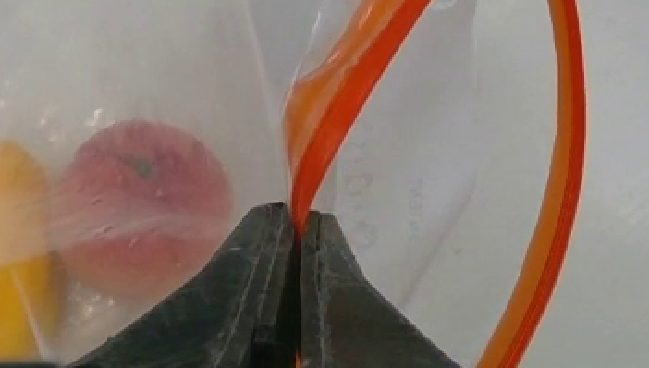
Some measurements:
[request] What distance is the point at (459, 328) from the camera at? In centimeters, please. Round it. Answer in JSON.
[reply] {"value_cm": 35}
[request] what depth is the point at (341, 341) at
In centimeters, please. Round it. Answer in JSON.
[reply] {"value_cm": 9}
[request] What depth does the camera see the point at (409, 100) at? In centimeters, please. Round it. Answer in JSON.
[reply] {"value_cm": 37}
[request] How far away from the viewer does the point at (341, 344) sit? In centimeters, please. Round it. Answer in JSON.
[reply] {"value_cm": 9}
